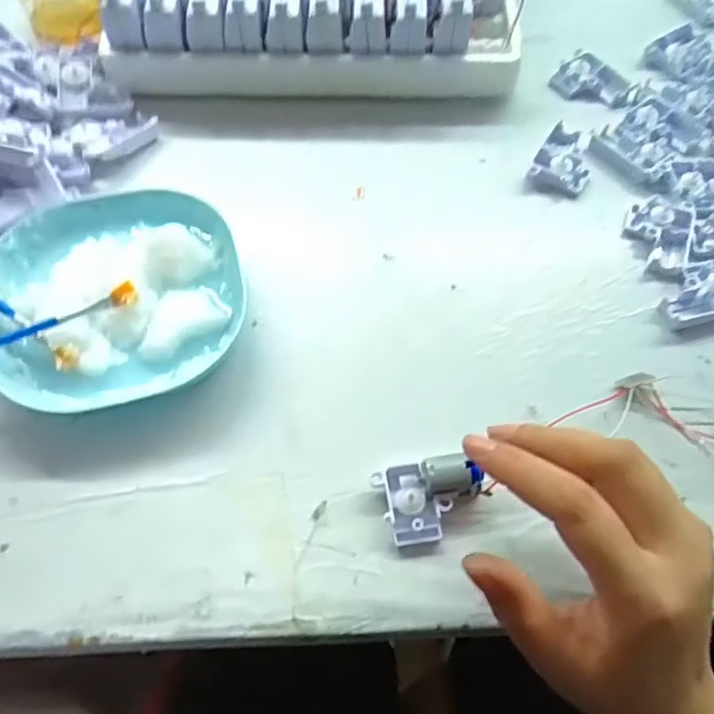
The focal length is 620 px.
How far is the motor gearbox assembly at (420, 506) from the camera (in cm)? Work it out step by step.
Edges: (386, 499), (484, 476)
True span ≈ 4.6 cm
Span in the image = √((484 - 386)² + (499 - 476)²) = 101 px
Depth = focal length × true span / span in the image = 620 × 4.6 / 101 = 28.2 cm
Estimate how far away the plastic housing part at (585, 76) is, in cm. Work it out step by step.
Edges: (561, 63), (624, 106)
True span ≈ 5.4 cm
Span in the image = √((624 - 561)² + (106 - 63)²) = 76 px
Depth = focal length × true span / span in the image = 620 × 5.4 / 76 = 44.1 cm
